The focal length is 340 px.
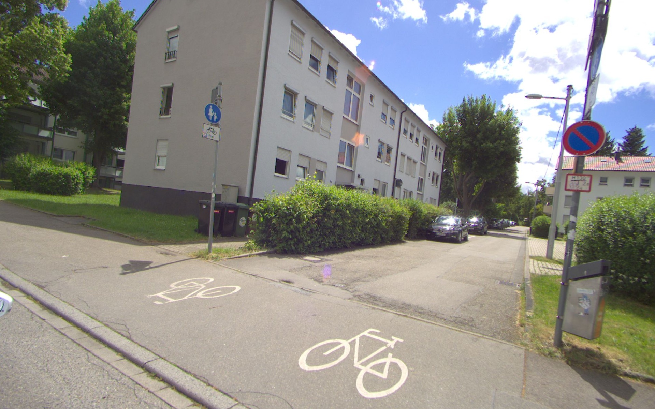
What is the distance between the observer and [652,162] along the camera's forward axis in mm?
42164

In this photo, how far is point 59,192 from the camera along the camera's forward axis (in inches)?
765

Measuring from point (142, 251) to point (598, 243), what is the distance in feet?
30.7

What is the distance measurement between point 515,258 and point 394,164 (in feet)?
42.5

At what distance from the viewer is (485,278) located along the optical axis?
8.34 metres

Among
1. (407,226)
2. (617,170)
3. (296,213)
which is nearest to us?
(296,213)

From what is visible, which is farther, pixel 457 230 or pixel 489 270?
pixel 457 230

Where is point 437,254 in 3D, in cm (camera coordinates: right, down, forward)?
(399, 144, 1232)

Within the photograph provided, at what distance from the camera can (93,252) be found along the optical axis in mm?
6643

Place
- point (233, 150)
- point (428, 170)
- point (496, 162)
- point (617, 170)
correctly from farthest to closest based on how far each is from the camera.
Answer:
point (617, 170), point (496, 162), point (428, 170), point (233, 150)

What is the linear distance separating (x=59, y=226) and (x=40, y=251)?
11.1 ft

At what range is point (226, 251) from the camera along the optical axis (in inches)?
308

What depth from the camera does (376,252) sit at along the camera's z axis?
444 inches

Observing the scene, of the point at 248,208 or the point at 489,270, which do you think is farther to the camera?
the point at 248,208

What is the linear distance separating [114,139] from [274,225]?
26.3m

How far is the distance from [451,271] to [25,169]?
2512 cm

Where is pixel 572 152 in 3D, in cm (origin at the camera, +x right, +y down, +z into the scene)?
(292, -71, 405)

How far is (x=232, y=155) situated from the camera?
13694 millimetres

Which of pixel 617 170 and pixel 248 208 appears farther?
pixel 617 170

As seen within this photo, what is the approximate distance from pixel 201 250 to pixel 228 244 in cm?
157

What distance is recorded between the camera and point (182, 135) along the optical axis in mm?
15562

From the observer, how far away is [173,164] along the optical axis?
51.9 ft

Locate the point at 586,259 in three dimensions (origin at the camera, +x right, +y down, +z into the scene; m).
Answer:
(5.43, 0.94, 7.10)
